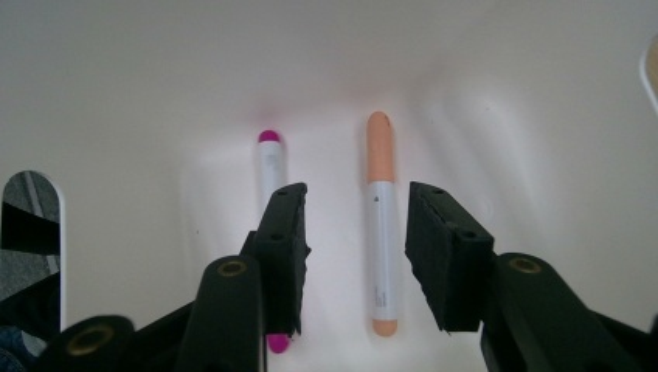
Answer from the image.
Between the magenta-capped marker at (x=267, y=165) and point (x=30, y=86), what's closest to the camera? Point (x=30, y=86)
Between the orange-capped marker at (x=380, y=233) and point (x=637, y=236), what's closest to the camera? Point (x=637, y=236)
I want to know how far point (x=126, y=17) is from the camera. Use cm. 13.0 cm
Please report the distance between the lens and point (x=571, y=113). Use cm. 17.0 cm
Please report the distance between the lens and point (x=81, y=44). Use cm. 13.1 cm
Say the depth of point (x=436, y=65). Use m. 0.195 m
